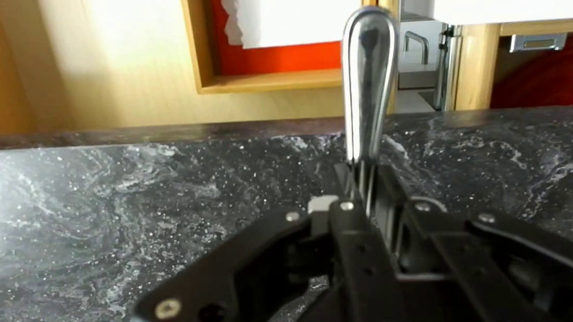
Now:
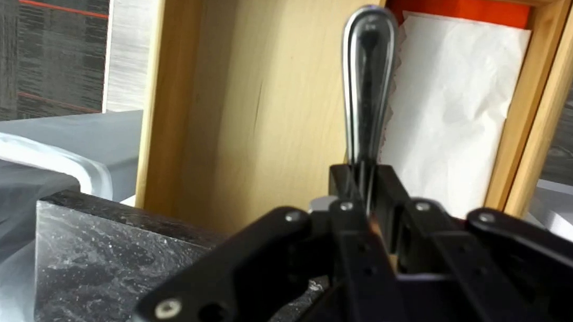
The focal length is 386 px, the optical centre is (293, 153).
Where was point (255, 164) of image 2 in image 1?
[104, 55]
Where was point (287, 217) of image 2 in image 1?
on the gripper
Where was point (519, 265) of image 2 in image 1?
on the gripper
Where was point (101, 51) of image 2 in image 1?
out of view
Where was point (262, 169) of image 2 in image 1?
[114, 60]
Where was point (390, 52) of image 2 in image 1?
moved
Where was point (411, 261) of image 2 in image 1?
on the gripper
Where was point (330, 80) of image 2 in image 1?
out of view
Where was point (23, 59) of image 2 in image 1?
out of view
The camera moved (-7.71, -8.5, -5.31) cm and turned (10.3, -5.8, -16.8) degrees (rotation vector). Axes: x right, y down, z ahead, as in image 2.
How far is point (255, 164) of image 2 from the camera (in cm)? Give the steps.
Same point in image 1: (104, 55)
Lens distortion: small
Without the rotation = (104, 55) rotated by (-10.3, 5.8, 16.8) degrees = (179, 87)
Parallax in y = 87 − 164 = -77 px
Pixels from centre = 87 − 153 = -66 px
Depth = (focal length × move down − pixels from centre × move ahead) ÷ parallax = (386 × (-8.5) − (-66) × (-5.31)) ÷ (-77) = (-3281 − 350.46) ÷ (-77) = -3631.46 ÷ (-77) = 47.2 cm
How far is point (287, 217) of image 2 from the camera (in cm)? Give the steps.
Same point in image 1: it moves with the camera, so can't triangulate
Estimated depth ≈ 11.8 cm
